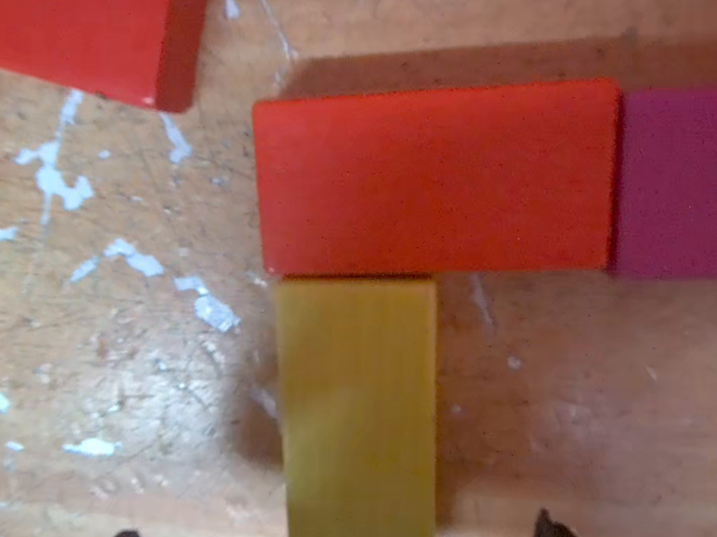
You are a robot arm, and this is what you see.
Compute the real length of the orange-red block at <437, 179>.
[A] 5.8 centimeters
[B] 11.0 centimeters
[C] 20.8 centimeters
[A] 5.8 centimeters
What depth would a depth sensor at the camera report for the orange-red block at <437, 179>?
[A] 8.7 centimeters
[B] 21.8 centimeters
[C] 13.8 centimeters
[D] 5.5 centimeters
[A] 8.7 centimeters
